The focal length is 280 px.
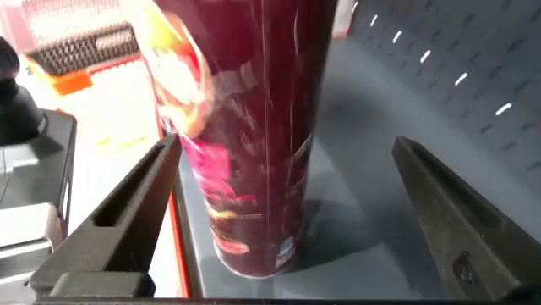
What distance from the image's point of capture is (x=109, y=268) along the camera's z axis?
0.066 m

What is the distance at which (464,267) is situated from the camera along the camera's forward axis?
7.7 cm

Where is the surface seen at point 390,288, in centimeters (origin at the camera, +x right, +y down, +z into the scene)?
(8.7, 9.8, 19.6)

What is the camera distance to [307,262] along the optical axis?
209mm

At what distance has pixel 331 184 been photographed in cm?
25.5

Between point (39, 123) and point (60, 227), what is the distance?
0.184m

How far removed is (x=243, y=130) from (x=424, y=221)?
72 mm

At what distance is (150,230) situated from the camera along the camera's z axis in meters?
0.090

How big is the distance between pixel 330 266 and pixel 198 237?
0.106 m

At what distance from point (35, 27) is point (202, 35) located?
0.749 meters

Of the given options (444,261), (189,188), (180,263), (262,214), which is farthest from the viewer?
(189,188)

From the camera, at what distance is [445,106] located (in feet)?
0.983

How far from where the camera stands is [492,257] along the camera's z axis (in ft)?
0.221

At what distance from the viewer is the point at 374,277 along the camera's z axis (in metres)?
0.201

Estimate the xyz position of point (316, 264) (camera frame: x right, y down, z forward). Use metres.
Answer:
(0.036, 0.085, 0.208)

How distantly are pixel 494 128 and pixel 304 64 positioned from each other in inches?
10.39

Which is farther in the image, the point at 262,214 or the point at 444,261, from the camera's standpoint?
the point at 262,214

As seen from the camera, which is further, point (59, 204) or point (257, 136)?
point (59, 204)

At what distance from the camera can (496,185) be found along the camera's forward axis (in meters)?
0.252

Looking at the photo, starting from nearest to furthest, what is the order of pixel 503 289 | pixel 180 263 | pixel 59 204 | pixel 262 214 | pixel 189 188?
pixel 503 289
pixel 262 214
pixel 180 263
pixel 189 188
pixel 59 204

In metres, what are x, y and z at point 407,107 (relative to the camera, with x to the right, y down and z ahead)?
(0.161, -0.052, 0.322)

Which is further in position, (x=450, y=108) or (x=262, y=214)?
(x=450, y=108)

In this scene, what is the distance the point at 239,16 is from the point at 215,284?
186mm
